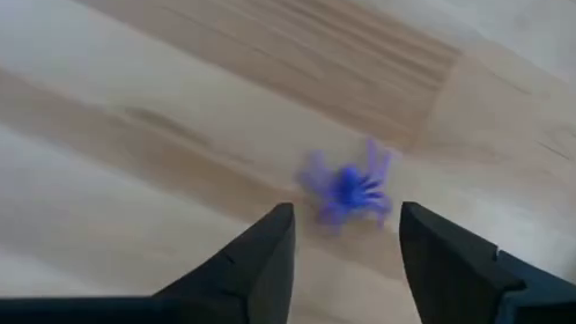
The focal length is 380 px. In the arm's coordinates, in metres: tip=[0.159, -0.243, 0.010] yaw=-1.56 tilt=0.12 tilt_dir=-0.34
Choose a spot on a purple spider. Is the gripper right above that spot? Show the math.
Purple spider: pixel (347, 188)
Where the gripper would land: (345, 193)
Gap right in the image ≈ 0.000 m
Gap up in the image ≈ 0.002 m
Image right, in the arm's axes = (cos(yaw), sin(yaw)) = (cos(-1.56), sin(-1.56)) = (0.011, -1.000)
Image up, in the arm's axes = (-sin(yaw), cos(yaw)) = (1.000, 0.011)
Move = gap right × image right + gap up × image up = 0.000 × (0.011, -1.000) + 0.002 × (1.000, 0.011) = (0.002, 0.000) m
Target = tip + move = (0.159, -0.243) + (0.002, 0.000) = (0.161, -0.243) m
Distance to move = √(0.002² + 0.000²) = 0.002 m
Lined up (within 0.02 m)? 0.002 < 0.02, so yes
